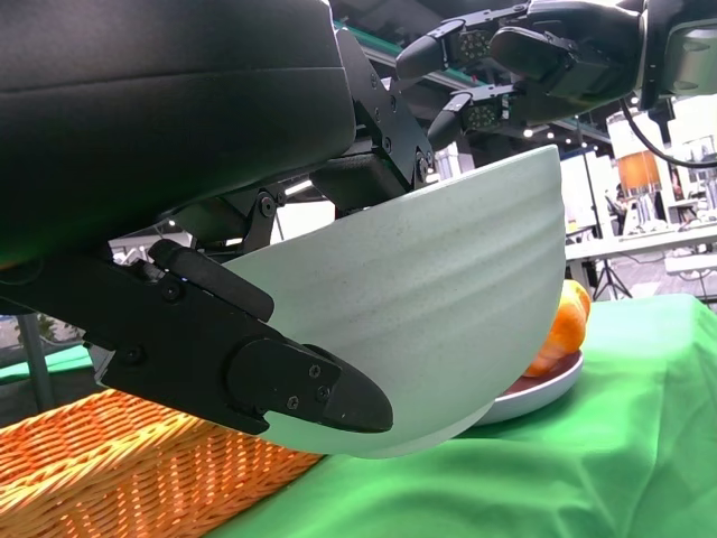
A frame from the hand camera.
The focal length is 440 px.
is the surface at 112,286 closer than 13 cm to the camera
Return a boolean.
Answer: True
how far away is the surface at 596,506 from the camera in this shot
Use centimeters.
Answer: Maybe 23 cm.
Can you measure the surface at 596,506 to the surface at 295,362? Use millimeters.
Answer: Close to 222 mm.
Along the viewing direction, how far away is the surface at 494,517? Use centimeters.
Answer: Estimated at 24 cm.
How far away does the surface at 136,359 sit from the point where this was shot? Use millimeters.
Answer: Roughly 68 mm.
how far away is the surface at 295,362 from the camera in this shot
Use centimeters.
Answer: The camera is 9 cm from the surface at 295,362.
